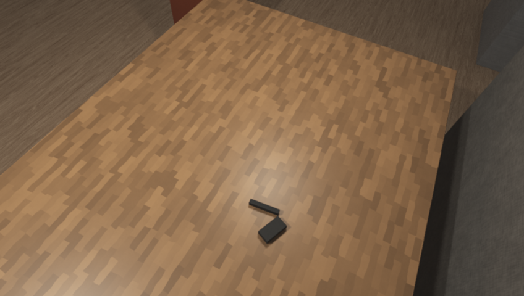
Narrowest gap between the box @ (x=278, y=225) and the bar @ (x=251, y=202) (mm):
7
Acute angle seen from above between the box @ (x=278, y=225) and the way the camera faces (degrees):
45
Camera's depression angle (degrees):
55
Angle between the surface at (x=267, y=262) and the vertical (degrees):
90
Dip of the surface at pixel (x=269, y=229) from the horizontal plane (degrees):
0
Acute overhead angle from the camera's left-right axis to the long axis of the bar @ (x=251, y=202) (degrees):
21
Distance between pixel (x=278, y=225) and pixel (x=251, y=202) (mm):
98
